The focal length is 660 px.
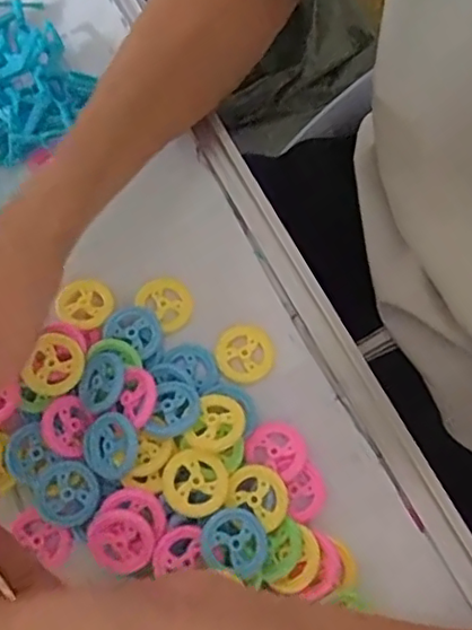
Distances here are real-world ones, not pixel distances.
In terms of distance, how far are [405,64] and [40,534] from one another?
0.298 meters

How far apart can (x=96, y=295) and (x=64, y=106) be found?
0.113 meters

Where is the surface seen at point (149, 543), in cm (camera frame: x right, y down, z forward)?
(-3.8, 10.1, 29.7)

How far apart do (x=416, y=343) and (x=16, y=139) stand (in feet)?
0.901

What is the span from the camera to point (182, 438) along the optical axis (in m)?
0.307

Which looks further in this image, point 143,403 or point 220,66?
point 220,66

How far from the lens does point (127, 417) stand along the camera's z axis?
0.306 m

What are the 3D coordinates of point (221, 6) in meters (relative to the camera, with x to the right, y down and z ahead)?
(-0.007, -0.161, 0.341)

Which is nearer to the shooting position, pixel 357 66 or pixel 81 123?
pixel 81 123

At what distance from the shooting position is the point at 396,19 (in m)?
0.333

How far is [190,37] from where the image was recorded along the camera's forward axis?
33.3 centimetres

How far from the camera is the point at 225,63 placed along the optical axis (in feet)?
1.167

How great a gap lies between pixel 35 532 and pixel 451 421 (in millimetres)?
258

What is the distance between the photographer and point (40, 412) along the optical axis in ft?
1.057

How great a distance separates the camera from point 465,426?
0.420 meters

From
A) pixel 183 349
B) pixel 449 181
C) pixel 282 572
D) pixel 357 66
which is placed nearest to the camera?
pixel 282 572

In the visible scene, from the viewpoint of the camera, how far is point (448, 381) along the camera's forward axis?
42.4cm

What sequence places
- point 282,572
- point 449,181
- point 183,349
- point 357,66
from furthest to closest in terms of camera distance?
point 357,66 → point 449,181 → point 183,349 → point 282,572

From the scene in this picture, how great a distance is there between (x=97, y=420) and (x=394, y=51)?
24.3 cm

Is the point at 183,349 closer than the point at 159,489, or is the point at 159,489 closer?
the point at 159,489

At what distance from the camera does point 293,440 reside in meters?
0.325

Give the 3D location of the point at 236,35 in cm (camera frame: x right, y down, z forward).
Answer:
(0.0, -15.0, 35.2)

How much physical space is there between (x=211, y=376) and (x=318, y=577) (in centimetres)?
10.5
